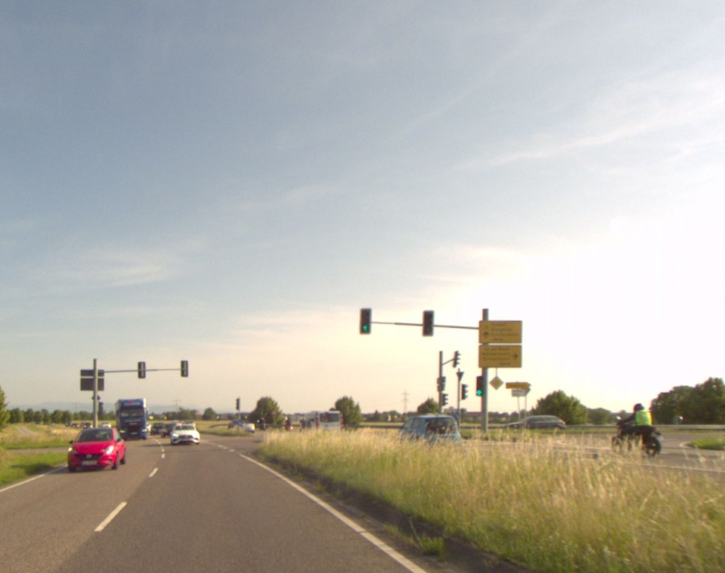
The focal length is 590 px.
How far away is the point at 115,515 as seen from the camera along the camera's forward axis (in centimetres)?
927

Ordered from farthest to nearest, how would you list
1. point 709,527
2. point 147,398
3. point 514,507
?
point 147,398
point 514,507
point 709,527

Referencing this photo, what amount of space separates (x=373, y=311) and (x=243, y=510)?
81.1 ft

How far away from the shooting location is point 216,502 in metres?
11.2

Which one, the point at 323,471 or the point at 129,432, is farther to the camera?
the point at 129,432

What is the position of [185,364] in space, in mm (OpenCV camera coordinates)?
(-15015, 6130, 48508)

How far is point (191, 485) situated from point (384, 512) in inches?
278

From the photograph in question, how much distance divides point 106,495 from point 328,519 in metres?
6.20

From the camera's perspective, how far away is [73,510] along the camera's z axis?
32.8 ft

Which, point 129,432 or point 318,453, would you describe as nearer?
point 318,453

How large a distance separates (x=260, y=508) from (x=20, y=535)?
4344mm

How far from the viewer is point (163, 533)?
7879 mm

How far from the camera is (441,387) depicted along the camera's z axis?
5507 centimetres

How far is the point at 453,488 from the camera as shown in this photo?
853cm

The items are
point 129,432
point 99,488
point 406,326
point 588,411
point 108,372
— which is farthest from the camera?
point 588,411

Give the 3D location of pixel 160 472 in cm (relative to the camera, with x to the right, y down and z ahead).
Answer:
(-653, 587, 1779)

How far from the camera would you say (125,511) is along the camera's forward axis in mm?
9958

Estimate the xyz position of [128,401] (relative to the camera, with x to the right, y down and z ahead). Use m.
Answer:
(-21.23, 9.81, 50.17)

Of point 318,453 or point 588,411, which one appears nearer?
point 318,453

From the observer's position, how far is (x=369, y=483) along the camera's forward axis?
1094cm

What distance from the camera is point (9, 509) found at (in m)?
10.3

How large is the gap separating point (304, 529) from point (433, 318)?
89.6 feet

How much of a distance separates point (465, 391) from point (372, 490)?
35307mm
